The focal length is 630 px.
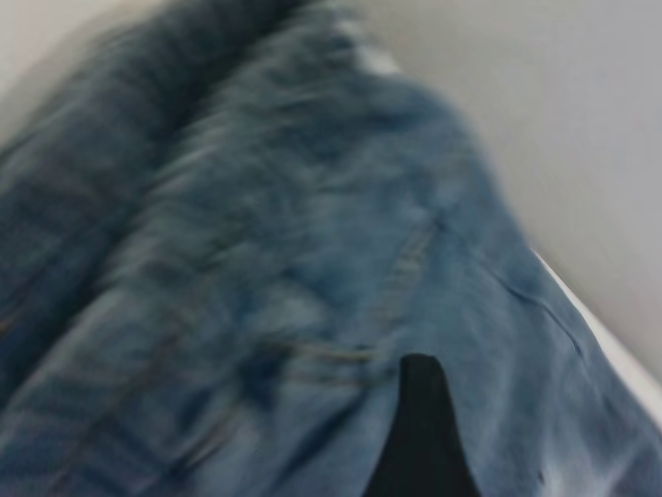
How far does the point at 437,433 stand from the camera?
0.316 feet

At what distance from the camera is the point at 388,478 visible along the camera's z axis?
3.34 inches

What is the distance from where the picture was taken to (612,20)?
11.58 inches

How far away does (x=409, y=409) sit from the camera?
103 millimetres

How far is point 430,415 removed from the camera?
0.10 metres
